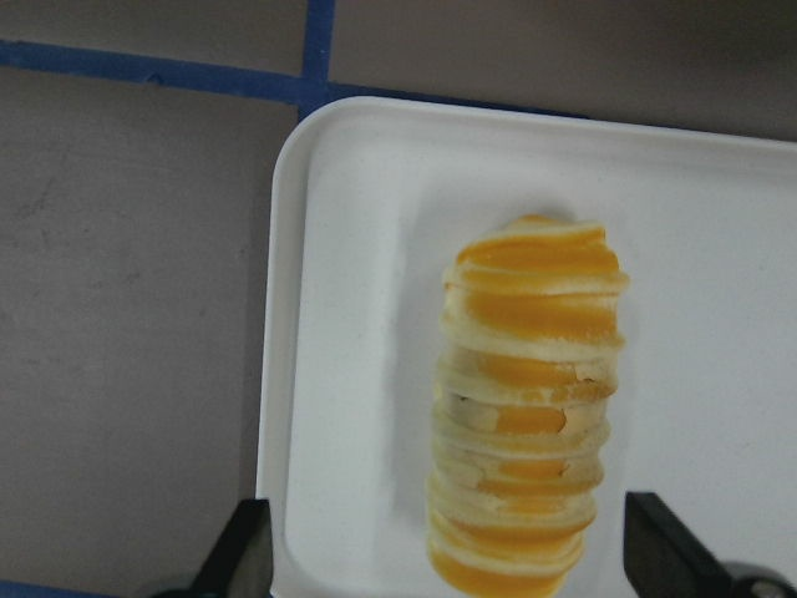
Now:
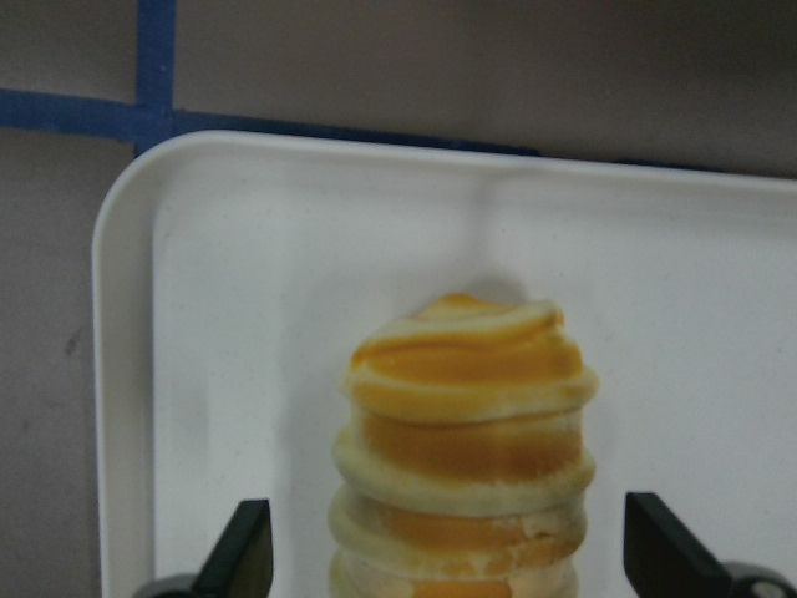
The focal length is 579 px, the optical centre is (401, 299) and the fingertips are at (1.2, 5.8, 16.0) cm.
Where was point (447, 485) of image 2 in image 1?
[526, 338]
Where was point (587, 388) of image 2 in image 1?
[622, 280]
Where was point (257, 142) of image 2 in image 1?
[392, 105]
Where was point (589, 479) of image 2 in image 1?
[621, 346]
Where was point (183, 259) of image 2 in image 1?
[329, 191]
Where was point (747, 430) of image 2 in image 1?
[737, 327]
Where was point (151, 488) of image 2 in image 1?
[294, 363]
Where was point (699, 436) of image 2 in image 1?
[701, 331]
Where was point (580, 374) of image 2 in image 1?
[617, 271]
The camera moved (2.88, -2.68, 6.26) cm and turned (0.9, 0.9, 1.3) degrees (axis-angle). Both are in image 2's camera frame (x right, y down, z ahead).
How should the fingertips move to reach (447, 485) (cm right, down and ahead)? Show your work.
Same point in image 1: (526, 338)
Lens distortion: small
With the camera's turn undone = (526, 338) rotated by (-0.9, -0.9, -1.3) degrees = (518, 344)
Parallax in y = 344 − 485 = -141 px
Pixels from centre = 344 − 299 = 45 px
Depth = (focal length × move down − pixels from centre × move ahead) ÷ parallax = (579 × (-2.68) − 45 × 6.26) ÷ (-141) = (-1551.72 − 281.7) ÷ (-141) = -1833.42 ÷ (-141) = 13.0 cm
Right of the camera = (x − centre x) × depth ÷ focal length = (447 − 401) × 13.0 ÷ 579 = 1.0 cm
Down from the camera = (y − centre y) × depth ÷ focal length = (485 − 299) × 13.0 ÷ 579 = 4.2 cm
Offset = (right, down, depth) − fingertips = (1.0, 4.2, 13.0) − (1.2, 5.8, 16.0) = (-0.2, -1.6, -3.0) cm
Is that point where the fingertips would close? no
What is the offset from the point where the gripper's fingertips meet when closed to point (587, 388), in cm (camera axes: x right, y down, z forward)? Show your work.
Same point in image 1: (622, 280)
Lens distortion: small
With the camera's turn undone = (622, 280) rotated by (-0.9, -0.9, -1.3) degrees = (611, 284)
Parallax in y = 284 − 388 = -104 px
Pixels from centre = 284 − 299 = -15 px
Depth = (focal length × move down − pixels from centre × move ahead) ÷ parallax = (579 × (-2.68) − (-15) × 6.26) ÷ (-104) = (-1551.72 − (-93.9)) ÷ (-104) = -1457.82 ÷ (-104) = 14.0 cm
Right of the camera = (x − centre x) × depth ÷ focal length = (587 − 401) × 14.0 ÷ 579 = 4.5 cm
Down from the camera = (y − centre y) × depth ÷ focal length = (388 − 299) × 14.0 ÷ 579 = 2.2 cm
Offset = (right, down, depth) − fingertips = (4.5, 2.2, 14.0) − (1.2, 5.8, 16.0) = (3.3, -3.6, -2.0) cm
Is that point where the fingertips would close? no
